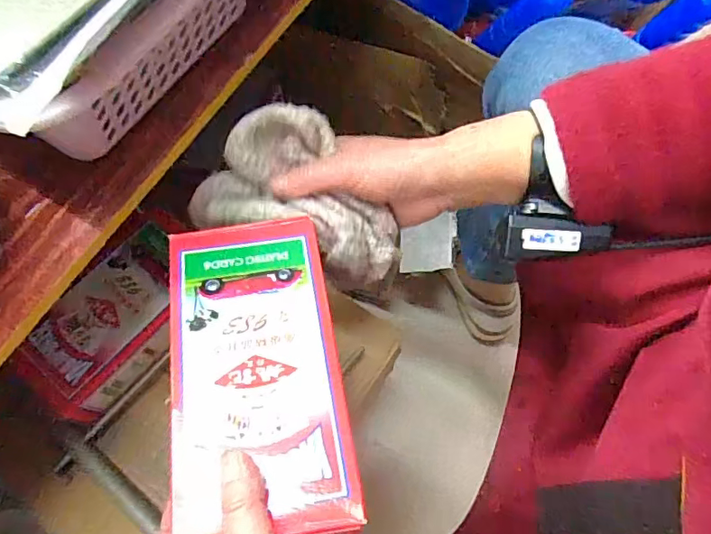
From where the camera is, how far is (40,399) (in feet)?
1.49

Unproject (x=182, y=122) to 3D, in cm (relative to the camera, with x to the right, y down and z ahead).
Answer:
(-12.2, -10.2, 36.8)

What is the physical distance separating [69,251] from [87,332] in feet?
0.59

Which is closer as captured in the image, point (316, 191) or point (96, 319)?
point (316, 191)

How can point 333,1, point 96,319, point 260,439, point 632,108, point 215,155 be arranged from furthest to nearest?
point 215,155 > point 333,1 > point 96,319 > point 632,108 > point 260,439

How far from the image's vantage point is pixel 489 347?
78.5cm

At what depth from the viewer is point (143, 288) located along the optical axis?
488 millimetres

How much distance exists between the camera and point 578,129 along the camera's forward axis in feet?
1.07

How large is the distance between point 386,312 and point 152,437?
404 millimetres

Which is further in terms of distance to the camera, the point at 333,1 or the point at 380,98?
the point at 380,98

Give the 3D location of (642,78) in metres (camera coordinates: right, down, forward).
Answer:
(0.174, -0.114, 0.317)

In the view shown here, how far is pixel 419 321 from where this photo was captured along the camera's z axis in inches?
31.56

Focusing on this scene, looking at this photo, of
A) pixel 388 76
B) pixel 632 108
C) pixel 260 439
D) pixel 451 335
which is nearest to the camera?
pixel 260 439

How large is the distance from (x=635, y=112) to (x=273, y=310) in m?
0.25

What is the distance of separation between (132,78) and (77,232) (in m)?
0.10

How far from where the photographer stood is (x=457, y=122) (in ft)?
2.24

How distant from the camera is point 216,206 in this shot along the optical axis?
357 mm

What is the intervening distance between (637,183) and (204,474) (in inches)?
11.66

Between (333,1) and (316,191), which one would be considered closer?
(316,191)

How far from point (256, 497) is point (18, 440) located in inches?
12.83

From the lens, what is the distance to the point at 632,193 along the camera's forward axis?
12.66 inches

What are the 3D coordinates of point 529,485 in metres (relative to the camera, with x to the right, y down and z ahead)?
(0.167, 0.210, 0.503)

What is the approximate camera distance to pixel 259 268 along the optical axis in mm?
325
